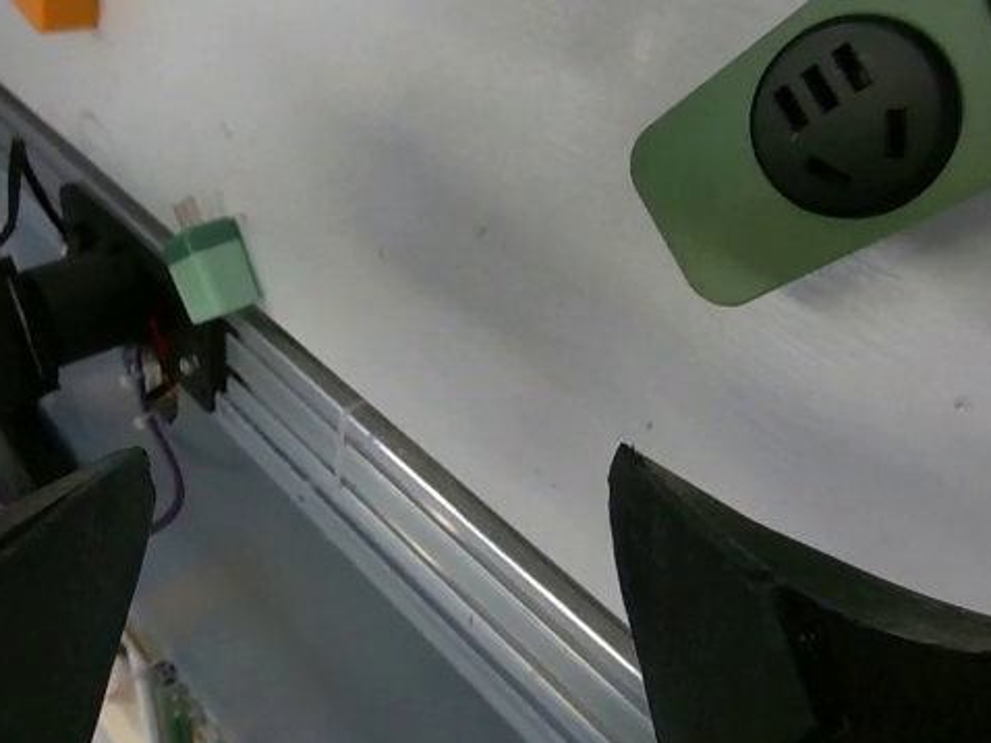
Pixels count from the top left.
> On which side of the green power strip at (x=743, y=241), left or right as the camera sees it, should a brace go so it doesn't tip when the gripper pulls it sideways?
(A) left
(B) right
A
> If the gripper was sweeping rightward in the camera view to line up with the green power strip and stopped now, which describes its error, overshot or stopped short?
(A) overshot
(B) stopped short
B
